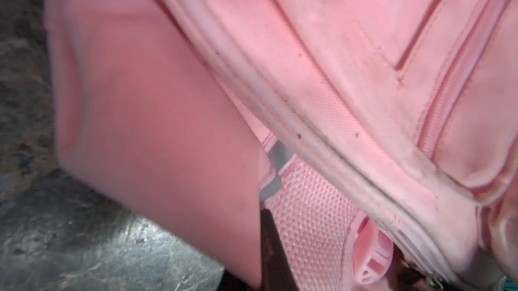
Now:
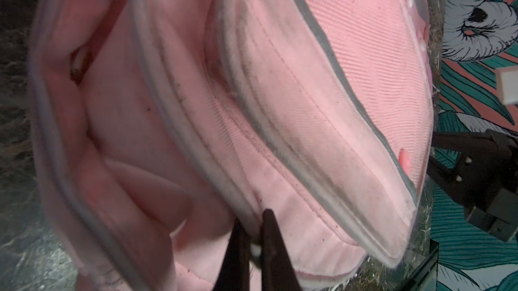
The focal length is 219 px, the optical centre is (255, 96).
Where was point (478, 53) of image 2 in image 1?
out of view
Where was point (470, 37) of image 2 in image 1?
out of view
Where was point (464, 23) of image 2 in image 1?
out of view
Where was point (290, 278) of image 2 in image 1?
on the gripper
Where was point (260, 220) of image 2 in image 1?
moved
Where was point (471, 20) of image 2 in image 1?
out of view
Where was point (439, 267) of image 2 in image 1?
out of view
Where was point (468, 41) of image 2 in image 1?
out of view
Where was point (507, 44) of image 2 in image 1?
out of view
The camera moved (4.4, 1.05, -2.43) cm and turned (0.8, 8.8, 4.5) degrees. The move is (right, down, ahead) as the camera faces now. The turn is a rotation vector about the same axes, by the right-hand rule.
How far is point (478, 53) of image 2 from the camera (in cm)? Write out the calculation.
Same point in image 1: out of view, so can't triangulate
Depth ≈ 60.6 cm
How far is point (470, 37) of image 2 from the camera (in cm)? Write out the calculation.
Same point in image 1: out of view, so can't triangulate
Depth ≈ 62.1 cm
